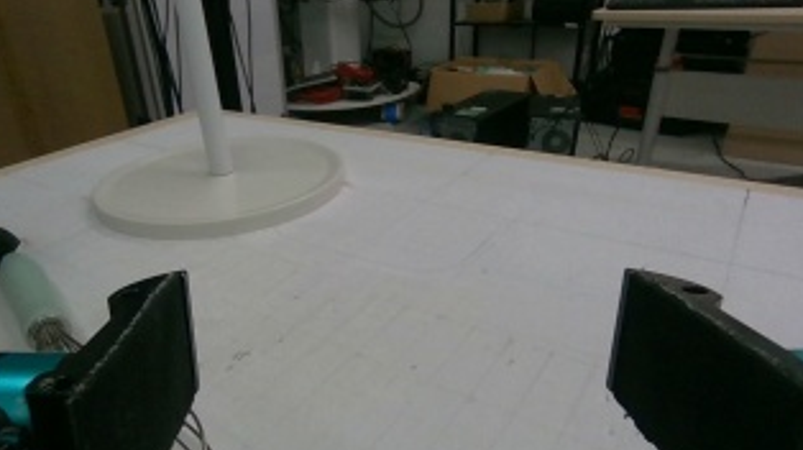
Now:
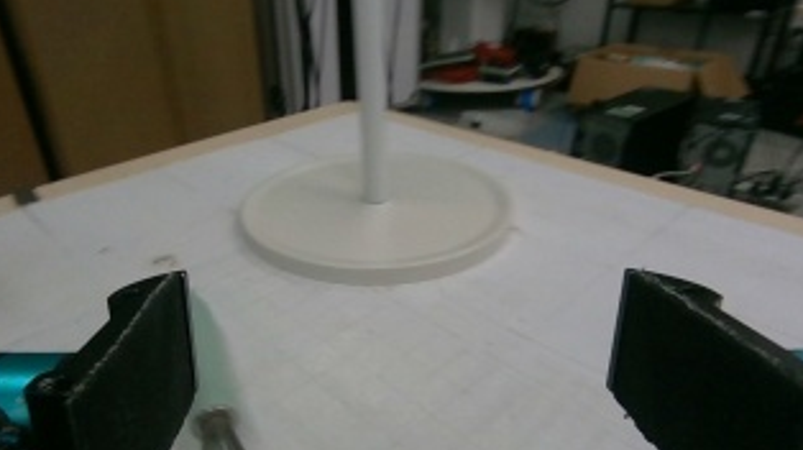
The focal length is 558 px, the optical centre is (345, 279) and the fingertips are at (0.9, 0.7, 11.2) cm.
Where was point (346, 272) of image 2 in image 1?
[195, 227]
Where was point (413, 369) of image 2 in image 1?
[252, 289]
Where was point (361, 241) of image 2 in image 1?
[209, 203]
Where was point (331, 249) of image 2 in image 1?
[179, 212]
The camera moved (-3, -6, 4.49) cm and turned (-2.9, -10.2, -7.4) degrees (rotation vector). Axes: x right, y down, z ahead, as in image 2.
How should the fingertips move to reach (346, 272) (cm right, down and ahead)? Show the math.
Match in image 1: (195, 227)
Lens distortion: small
Corrected for the turn = (195, 227) rotated by (2.9, 10.2, 7.4) degrees = (306, 188)
Disparity in y = 188 - 272 = -84 px
Pixels from centre = 188 - 279 = -91 px
Depth = (focal length · move down - pixels from centre · move ahead) / disparity = (558 · (-6) - (-91) · 4.49) / (-84) = (-3348 - (-408.59)) / (-84) = -2939.41 / (-84) = 35.0 cm
Right of the camera = (x - centre x) · depth / focal length = (346 - 345) · 35.0 / 558 = 0.1 cm
Down from the camera = (y - centre y) · depth / focal length = (272 - 279) · 35.0 / 558 = -0.4 cm
Offset = (right, down, depth) - fingertips = (0.1, -0.4, 35.0) - (0.9, 0.7, 11.2) = (-0.8, -1.1, 23.8) cm
Would closing now pinch that exact spot? no
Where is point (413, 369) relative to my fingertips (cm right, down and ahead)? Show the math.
Match in image 1: (252, 289)
Lens distortion: small
Corrected for the turn = (252, 289) rotated by (2.9, 10.2, 7.4) degrees = (353, 255)
Disparity in y = 255 - 369 = -114 px
Pixels from centre = 255 - 279 = -24 px
Depth = (focal length · move down - pixels from centre · move ahead) / disparity = (558 · (-6) - (-24) · 4.49) / (-114) = (-3348 - (-107.76)) / (-114) = -3240.24 / (-114) = 28.4 cm
Right of the camera = (x - centre x) · depth / focal length = (413 - 345) · 28.4 / 558 = 3.5 cm
Down from the camera = (y - centre y) · depth / focal length = (369 - 279) · 28.4 / 558 = 4.6 cm
Offset = (right, down, depth) - fingertips = (3.5, 4.6, 28.4) - (0.9, 0.7, 11.2) = (2.6, 3.9, 17.2) cm
Would closing now pinch that exact spot? no
